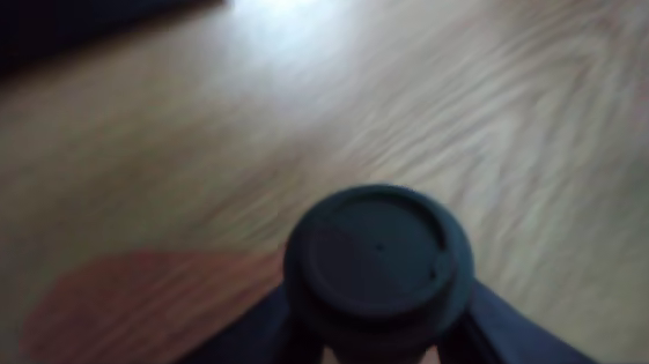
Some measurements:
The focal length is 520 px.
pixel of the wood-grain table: x=467, y=79
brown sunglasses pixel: No brown sunglasses in this image
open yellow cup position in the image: No open yellow cup in view
